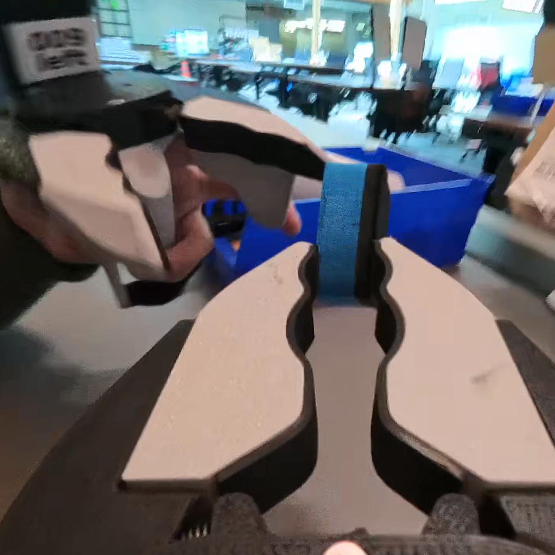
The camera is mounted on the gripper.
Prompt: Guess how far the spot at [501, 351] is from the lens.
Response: 0.080m

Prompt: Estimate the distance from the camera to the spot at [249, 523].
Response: 0.059m

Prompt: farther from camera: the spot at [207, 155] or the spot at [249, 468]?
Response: The spot at [207, 155]

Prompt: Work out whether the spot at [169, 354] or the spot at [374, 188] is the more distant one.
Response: The spot at [374, 188]

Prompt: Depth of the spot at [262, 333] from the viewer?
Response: 0.092m

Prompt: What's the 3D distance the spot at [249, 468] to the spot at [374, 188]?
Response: 0.102m

